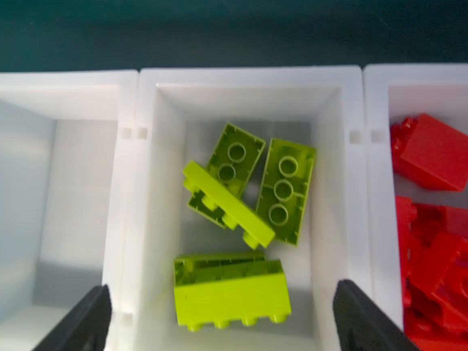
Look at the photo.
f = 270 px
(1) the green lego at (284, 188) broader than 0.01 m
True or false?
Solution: true
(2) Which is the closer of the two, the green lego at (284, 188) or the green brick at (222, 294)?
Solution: the green brick
